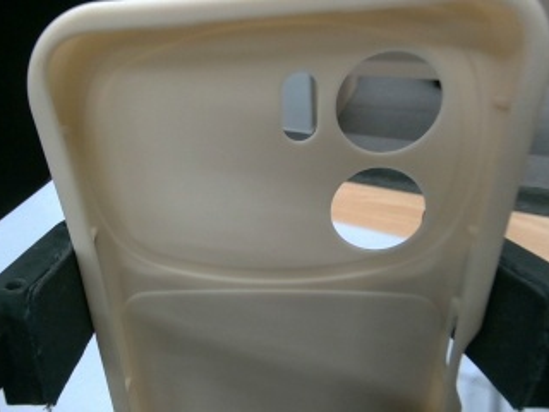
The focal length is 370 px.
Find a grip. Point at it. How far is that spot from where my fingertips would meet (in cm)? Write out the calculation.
Where the fingertips would meet: pixel (258, 227), depth: about 11.2 cm
Grip: pixel (278, 225), depth: about 7.4 cm
Ahead = object depth - fingertip depth = 7.4 - 11.2 = -3.8 cm
Right of the fingertips: about 0.1 cm
Down from the fingertips: about -0.2 cm
Straight-line distance = sqrt(ahead^2 + right^2 + down^2) = sqrt((-3.8)^2 + 0.1^2 + (-0.2)^2) = 3.8 cm
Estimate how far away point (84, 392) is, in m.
0.31
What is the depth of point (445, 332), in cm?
7.9
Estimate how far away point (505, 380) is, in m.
0.07
